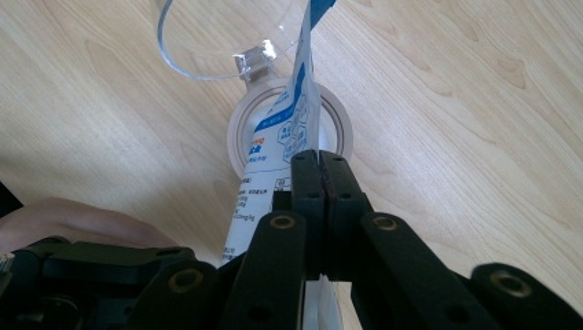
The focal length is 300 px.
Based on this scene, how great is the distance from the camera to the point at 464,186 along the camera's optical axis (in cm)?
28.9

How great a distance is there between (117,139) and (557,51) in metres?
0.43

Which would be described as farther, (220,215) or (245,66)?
(220,215)

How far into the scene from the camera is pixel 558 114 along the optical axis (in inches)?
11.68

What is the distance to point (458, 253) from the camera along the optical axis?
11.33 inches

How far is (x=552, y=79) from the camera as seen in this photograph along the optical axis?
11.68 inches

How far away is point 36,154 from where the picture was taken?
0.27 meters

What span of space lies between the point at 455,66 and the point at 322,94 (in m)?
0.18

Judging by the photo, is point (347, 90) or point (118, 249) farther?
point (347, 90)

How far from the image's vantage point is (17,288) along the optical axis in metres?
0.11

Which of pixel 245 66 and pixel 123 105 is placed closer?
pixel 245 66

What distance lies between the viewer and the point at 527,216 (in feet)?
0.96

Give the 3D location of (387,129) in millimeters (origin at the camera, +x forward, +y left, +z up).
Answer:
(285, -92, 33)

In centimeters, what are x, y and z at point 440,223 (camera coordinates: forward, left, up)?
(28.7, -14.4, -5.7)

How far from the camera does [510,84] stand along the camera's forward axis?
0.964 ft

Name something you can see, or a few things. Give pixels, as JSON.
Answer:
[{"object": "thin blue-and-white film", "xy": [285, 131]}]

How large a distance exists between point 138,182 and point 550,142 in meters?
0.40

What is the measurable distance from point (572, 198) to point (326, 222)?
0.34m
